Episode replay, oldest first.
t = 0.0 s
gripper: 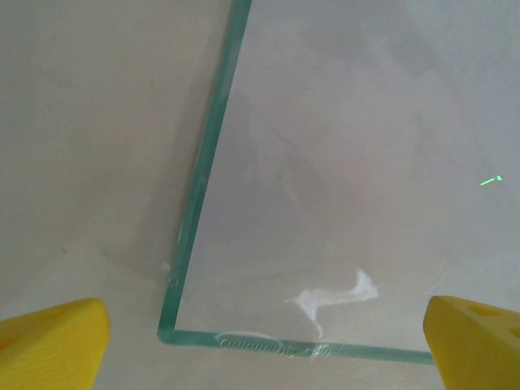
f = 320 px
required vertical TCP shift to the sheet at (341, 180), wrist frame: Up: 0.020 m.
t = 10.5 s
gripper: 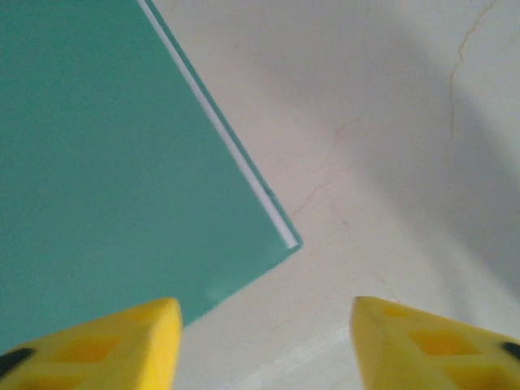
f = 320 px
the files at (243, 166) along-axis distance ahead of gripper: 0.172 m.
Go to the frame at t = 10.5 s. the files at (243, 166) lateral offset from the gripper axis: Left: 0.017 m.
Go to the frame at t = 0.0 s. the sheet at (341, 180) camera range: 0.131 m.
